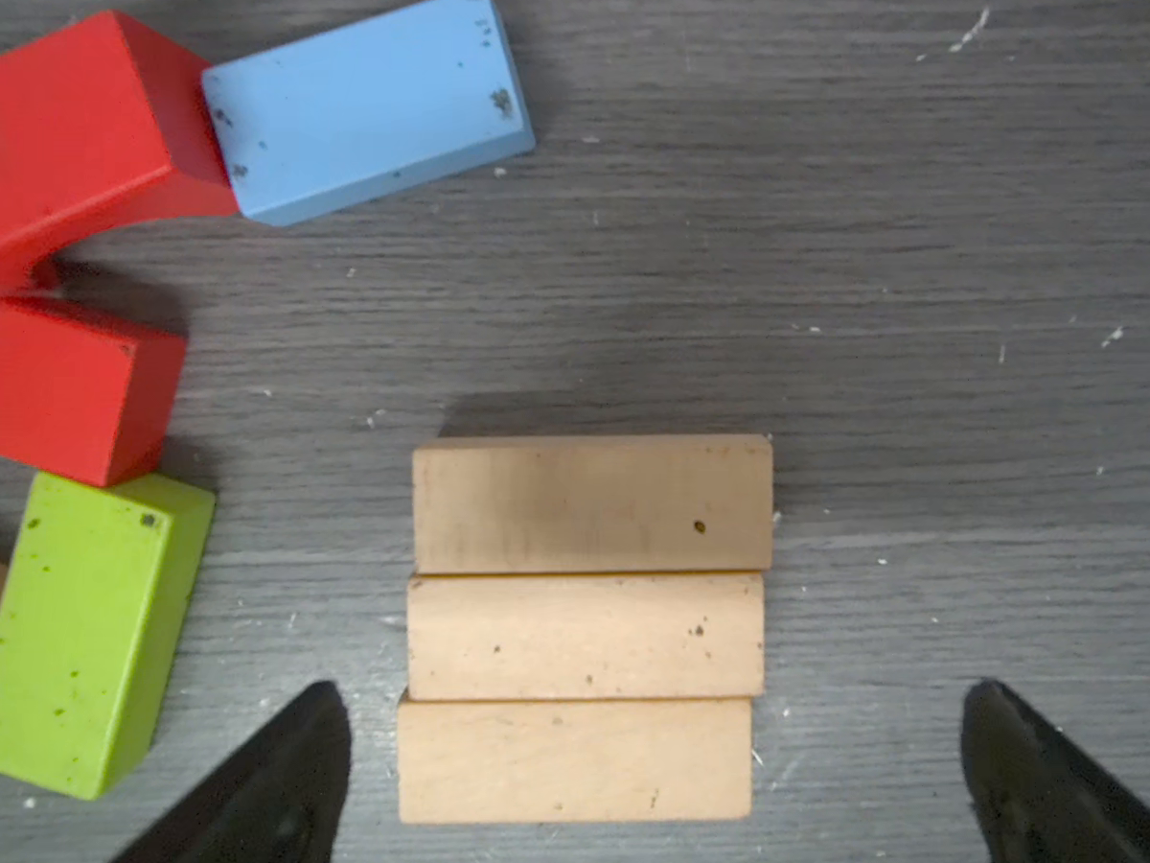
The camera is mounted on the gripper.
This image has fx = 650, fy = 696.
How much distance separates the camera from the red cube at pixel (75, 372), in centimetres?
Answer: ~13.4 centimetres
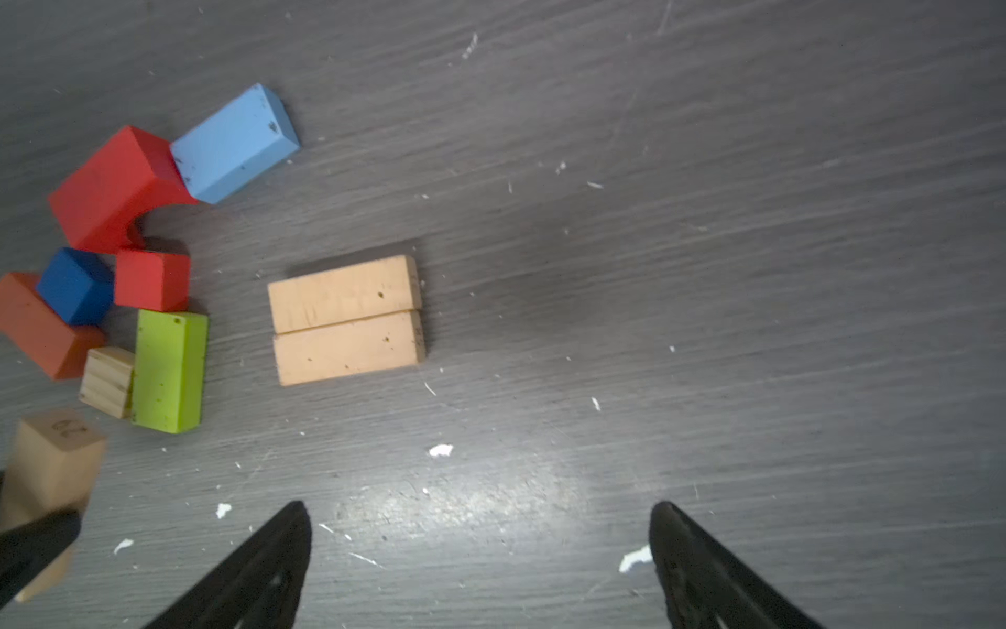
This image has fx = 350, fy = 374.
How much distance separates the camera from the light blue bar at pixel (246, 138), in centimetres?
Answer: ~17.9 centimetres
